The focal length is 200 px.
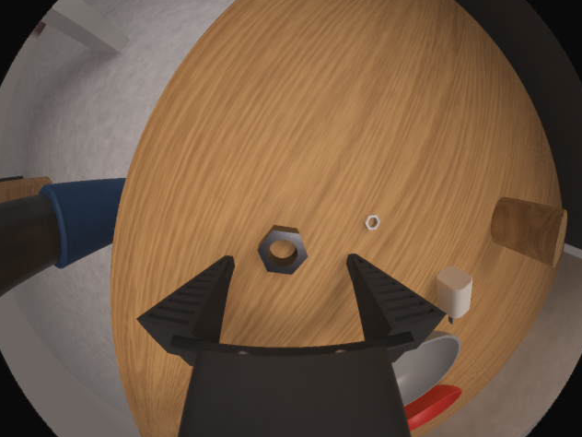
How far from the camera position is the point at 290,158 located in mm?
115

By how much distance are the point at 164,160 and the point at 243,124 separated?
0.192 feet

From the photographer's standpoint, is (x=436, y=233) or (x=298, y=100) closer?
(x=298, y=100)

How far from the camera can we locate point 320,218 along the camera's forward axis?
0.404 feet

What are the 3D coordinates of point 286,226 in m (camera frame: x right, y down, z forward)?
(-0.003, 0.005, 0.123)

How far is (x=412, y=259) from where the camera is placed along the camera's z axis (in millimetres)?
134

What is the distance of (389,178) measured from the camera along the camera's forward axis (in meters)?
0.12

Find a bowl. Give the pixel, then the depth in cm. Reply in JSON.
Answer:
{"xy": [426, 397], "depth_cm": 15.7}

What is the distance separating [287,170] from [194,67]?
0.10m

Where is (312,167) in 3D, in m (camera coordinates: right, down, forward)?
(0.013, -0.031, 0.117)

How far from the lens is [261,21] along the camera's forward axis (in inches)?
3.65

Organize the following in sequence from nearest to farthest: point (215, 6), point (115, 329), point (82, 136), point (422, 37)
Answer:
point (422, 37) → point (115, 329) → point (215, 6) → point (82, 136)

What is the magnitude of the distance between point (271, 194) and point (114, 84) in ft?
3.98

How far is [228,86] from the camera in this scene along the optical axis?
0.339 ft

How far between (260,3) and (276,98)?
3.78 inches

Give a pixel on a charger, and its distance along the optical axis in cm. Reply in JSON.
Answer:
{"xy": [454, 291], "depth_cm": 11.1}

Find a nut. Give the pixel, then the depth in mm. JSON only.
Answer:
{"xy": [375, 221], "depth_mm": 124}

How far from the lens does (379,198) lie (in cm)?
12.3

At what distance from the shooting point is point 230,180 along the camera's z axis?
0.12 m

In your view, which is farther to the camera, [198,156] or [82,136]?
[82,136]
